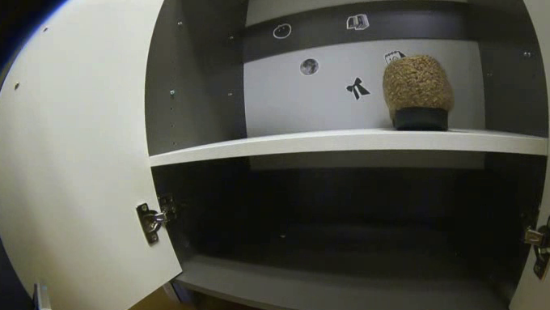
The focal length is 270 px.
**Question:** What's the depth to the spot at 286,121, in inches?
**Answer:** The spot at 286,121 sits about 21.2 inches away.

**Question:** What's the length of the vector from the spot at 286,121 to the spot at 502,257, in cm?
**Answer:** They're about 47.2 centimeters apart.

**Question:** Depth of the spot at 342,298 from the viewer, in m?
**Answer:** Approximately 0.238 meters.

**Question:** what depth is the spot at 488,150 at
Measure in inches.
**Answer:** I'd say 5.8 inches.

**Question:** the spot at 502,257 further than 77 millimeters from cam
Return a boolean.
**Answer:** True

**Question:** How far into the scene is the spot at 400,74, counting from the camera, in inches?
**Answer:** About 8.2 inches.

